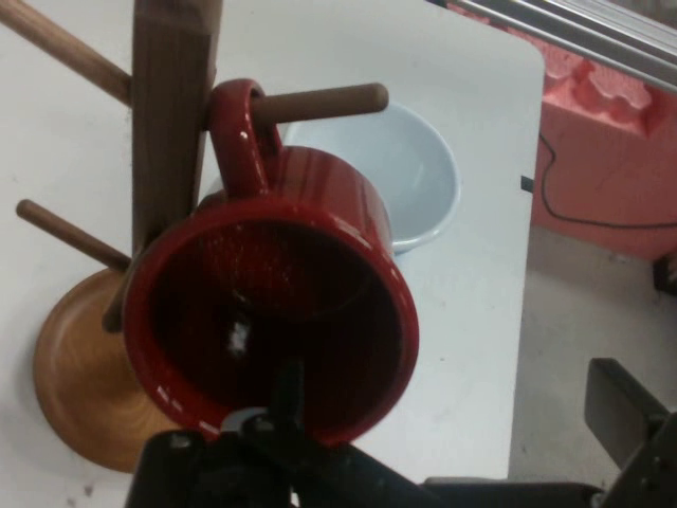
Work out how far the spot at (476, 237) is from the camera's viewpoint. Approx. 55.7 centimeters.
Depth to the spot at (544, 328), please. Approx. 120.6 centimeters.
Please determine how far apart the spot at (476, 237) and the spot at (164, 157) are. Approx. 38.4 centimeters.
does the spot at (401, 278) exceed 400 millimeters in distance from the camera No.
